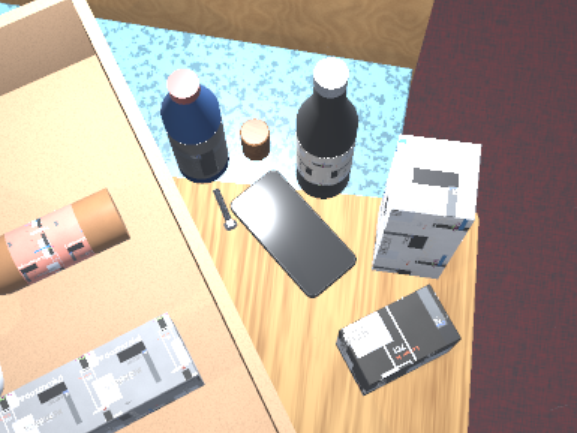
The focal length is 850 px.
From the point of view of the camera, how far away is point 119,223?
882 millimetres

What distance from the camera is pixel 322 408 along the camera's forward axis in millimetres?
873

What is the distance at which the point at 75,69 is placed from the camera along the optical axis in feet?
3.278

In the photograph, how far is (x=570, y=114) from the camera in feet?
5.702

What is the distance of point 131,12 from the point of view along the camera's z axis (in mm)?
1157

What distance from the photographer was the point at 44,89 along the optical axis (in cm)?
99.1

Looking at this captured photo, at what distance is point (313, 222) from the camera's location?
3.052 ft

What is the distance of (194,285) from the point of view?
91.4 centimetres
